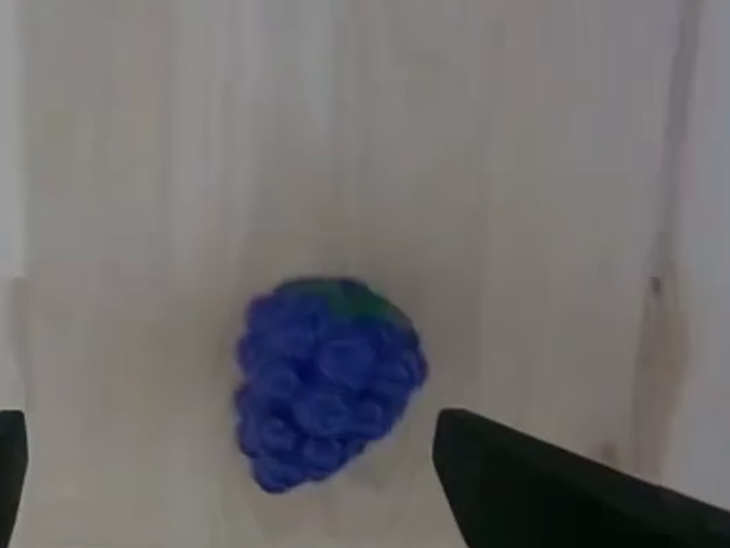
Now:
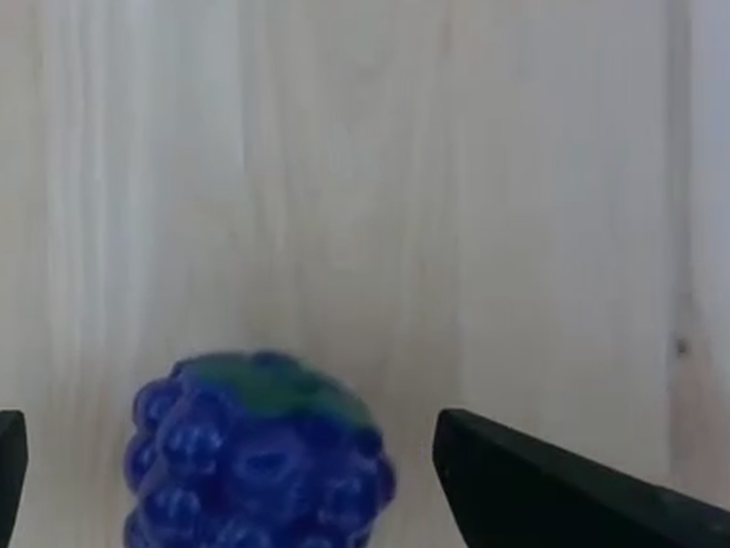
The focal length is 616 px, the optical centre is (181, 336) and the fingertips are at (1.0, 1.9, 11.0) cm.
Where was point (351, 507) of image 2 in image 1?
[396, 384]
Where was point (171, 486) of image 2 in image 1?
[273, 369]
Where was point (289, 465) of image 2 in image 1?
[354, 355]
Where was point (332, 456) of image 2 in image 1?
[384, 349]
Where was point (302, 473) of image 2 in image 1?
[363, 361]
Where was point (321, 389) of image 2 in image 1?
[378, 304]
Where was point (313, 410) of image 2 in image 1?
[372, 317]
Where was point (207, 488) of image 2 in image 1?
[300, 369]
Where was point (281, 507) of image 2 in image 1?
[349, 381]
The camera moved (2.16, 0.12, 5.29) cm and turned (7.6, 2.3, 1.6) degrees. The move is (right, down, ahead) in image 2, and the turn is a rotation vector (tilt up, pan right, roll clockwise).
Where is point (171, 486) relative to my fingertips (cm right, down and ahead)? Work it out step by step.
Match in image 1: (273, 369)
Lens distortion: small
Corrected for the turn = (273, 369) rotated by (-7.6, -2.3, -1.6) degrees = (251, 449)
Disparity in x = 251 − 171 = 80 px
Pixels from centre = 251 − 181 = 70 px
Depth = (focal length × move right − pixels from centre × move ahead) / disparity = (616 × 2.16 − 70 × 5.29) / 80 = (1330.56 − 370.3) / 80 = 960.26 / 80 = 12.0 cm
Right of the camera = (x − centre x) × depth / focal length = (171 − 181) × 12.0 / 616 = -0.2 cm
Down from the camera = (y − centre y) × depth / focal length = (486 − 336) × 12.0 / 616 = 2.9 cm
From the fingertips = (right, down, depth) − fingertips = (-0.2, 2.9, 12.0) − (1.0, 1.9, 11.0) = (-1.2, 1.0, 1.0) cm
Would closing now pinch that exact spot? maybe
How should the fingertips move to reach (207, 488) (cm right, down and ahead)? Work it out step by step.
Match in image 1: (300, 369)
Lens distortion: small
Corrected for the turn = (300, 369) rotated by (-7.6, -2.3, -1.6) degrees = (278, 448)
Disparity in x = 278 − 207 = 71 px
Pixels from centre = 278 − 181 = 97 px
Depth = (focal length × move right − pixels from centre × move ahead) / disparity = (616 × 2.16 − 97 × 5.29) / 71 = (1330.56 − 513.13) / 71 = 817.43 / 71 = 11.5 cm
Right of the camera = (x − centre x) × depth / focal length = (207 − 181) × 11.5 / 616 = 0.5 cm
Down from the camera = (y − centre y) × depth / focal length = (488 − 336) × 11.5 / 616 = 2.8 cm
From the fingertips = (right, down, depth) − fingertips = (0.5, 2.8, 11.5) − (1.0, 1.9, 11.0) = (-0.5, 0.9, 0.5) cm
Would closing now pinch that exact spot? maybe
